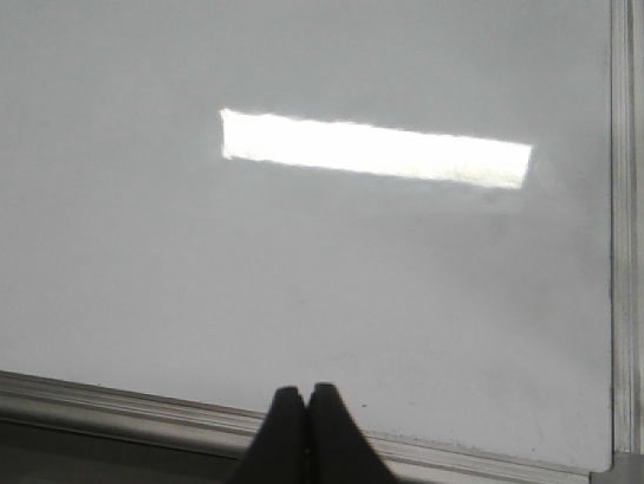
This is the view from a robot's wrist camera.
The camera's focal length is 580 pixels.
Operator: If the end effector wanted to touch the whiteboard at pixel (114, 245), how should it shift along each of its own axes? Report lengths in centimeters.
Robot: left 9.8 centimeters, down 2.2 centimeters, forward 19.0 centimeters
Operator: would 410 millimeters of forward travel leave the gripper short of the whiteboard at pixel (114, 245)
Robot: no
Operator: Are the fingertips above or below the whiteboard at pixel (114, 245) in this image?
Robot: below
